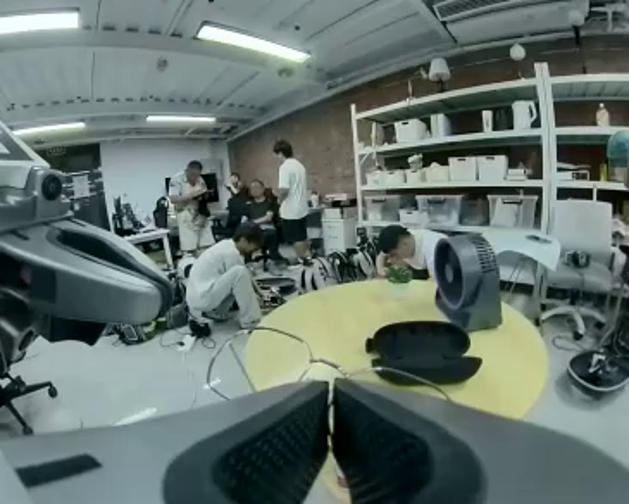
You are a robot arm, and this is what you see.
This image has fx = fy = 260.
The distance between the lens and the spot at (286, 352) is 47.1 cm.
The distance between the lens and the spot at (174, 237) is 333.6 cm.
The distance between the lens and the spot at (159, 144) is 495.7 cm.
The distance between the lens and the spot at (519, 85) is 154.4 cm.
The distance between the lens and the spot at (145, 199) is 497.4 cm.
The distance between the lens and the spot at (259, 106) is 466.3 cm.
